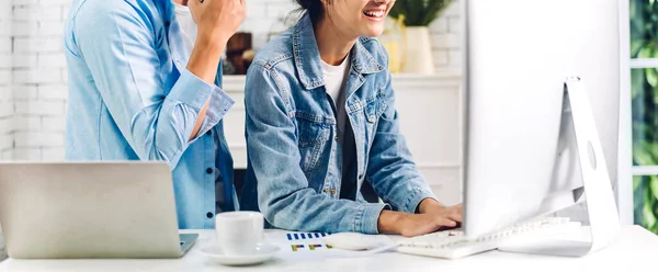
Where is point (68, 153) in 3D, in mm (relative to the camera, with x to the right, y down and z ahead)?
(-593, 39, 1834)

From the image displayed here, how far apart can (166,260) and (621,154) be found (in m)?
2.54

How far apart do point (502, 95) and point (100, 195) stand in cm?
66

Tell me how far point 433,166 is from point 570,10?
7.90 feet

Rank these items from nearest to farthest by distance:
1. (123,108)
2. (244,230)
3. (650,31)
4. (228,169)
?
(244,230) < (123,108) < (228,169) < (650,31)

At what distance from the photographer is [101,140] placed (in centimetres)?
175

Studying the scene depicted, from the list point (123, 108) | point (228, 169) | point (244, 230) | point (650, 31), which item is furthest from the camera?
point (650, 31)

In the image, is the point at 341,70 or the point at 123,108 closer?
the point at 123,108

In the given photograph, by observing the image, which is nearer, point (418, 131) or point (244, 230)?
point (244, 230)

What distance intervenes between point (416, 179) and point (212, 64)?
570 mm

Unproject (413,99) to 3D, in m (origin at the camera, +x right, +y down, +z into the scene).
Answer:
(0.39, -0.17, 3.68)

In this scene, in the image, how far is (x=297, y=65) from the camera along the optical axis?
180 centimetres

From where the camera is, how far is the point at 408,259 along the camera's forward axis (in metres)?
1.36

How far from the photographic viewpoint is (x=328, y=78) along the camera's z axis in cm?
192

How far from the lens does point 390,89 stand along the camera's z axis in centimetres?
201

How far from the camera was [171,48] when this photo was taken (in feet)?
5.86

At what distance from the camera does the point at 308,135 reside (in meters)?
1.82

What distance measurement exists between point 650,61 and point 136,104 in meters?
2.55

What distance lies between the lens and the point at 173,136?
1579mm

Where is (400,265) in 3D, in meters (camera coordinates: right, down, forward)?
(0.12, 0.21, 1.31)

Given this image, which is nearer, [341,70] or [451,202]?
[341,70]

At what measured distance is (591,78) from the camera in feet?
4.61

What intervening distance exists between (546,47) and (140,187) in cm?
69
